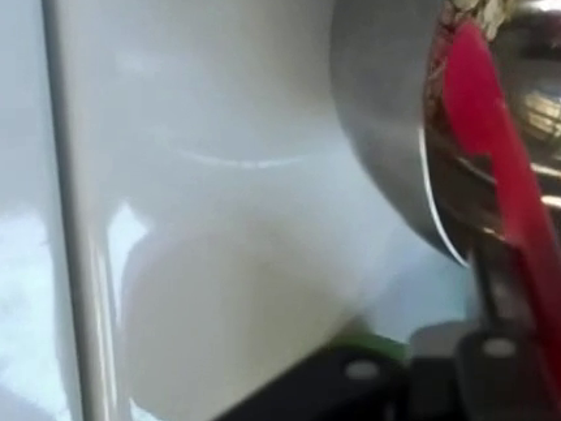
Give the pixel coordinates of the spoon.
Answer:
(518, 185)

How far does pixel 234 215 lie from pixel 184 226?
0.018 m

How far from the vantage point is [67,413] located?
24.1 cm

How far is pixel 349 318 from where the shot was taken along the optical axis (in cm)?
31.7

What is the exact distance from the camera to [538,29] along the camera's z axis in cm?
28.9

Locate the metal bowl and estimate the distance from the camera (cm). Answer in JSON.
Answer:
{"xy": [384, 47], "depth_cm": 21.5}

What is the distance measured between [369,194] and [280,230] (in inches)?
1.61

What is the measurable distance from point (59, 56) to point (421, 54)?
0.078 m

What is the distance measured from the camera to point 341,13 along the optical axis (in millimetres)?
238

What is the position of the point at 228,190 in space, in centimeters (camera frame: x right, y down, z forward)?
(-1.4, -0.5, 25.9)

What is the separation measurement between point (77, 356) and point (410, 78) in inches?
4.33

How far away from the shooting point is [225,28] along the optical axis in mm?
240

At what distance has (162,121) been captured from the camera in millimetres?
234

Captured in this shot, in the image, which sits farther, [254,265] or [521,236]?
[254,265]

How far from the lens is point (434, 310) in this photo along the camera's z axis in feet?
1.174

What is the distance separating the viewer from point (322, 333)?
0.310 metres

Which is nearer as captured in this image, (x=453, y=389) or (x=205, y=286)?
(x=453, y=389)

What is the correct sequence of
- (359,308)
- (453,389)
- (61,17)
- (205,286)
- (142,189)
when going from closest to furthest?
(453,389) < (61,17) < (142,189) < (205,286) < (359,308)

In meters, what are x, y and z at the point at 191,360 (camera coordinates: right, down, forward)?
(-0.024, 0.042, 0.269)
